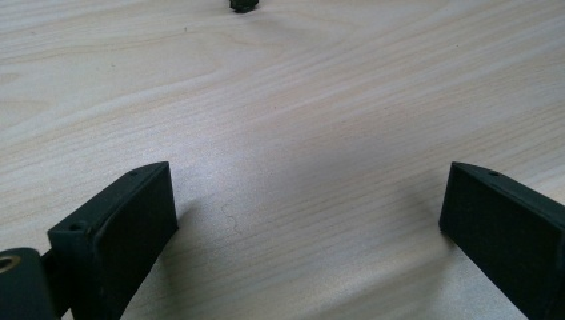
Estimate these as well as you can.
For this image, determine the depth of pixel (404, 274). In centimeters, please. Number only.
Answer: 8
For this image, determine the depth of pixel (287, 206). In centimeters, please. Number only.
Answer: 9
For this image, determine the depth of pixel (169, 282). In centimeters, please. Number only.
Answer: 8
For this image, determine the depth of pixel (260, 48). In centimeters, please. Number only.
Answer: 12
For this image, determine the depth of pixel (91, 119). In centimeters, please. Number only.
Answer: 11
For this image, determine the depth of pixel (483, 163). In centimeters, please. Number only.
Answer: 10
